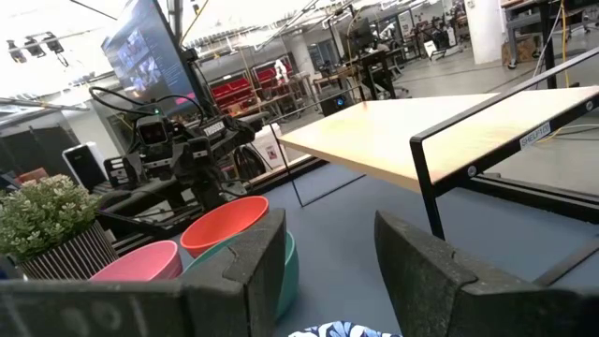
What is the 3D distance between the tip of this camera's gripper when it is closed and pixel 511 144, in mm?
196

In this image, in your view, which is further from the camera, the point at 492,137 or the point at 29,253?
the point at 29,253

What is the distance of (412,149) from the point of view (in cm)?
20.7

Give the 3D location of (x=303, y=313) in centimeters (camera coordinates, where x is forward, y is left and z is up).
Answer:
(34.3, -0.5, -16.2)

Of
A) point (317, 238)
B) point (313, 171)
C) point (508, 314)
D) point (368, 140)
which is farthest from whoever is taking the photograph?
point (313, 171)

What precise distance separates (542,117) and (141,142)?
592 millimetres

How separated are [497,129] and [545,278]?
0.143 meters

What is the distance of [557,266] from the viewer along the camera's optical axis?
0.276 meters

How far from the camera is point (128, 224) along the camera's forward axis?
0.733 m

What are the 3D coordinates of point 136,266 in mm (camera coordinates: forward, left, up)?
(511, 277, -163)

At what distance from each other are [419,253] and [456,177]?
16.0cm

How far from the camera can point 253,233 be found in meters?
0.084

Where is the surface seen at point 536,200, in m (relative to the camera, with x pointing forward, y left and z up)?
(0.367, -0.290, -0.038)

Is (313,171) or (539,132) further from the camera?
(313,171)

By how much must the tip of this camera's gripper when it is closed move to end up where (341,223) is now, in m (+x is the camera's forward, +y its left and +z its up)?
(0.401, -0.059, -0.071)

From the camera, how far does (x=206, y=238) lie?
548mm

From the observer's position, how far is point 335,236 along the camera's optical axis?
477 millimetres

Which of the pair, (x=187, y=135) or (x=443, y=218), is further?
(x=187, y=135)

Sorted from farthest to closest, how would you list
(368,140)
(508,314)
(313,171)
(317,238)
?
(313,171) > (317,238) > (368,140) > (508,314)

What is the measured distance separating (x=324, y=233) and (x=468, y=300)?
17.66 inches

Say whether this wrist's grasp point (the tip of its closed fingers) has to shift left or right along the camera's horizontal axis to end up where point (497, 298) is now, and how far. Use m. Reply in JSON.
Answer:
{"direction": "right", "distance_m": 0.023}

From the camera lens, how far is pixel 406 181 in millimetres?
231

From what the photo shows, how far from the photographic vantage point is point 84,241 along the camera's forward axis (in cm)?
58.9

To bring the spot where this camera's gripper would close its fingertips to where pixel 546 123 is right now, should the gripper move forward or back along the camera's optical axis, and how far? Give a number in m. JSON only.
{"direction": "forward", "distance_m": 0.129}

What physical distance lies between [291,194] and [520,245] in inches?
18.91

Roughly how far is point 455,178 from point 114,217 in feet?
2.437

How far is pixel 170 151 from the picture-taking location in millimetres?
594
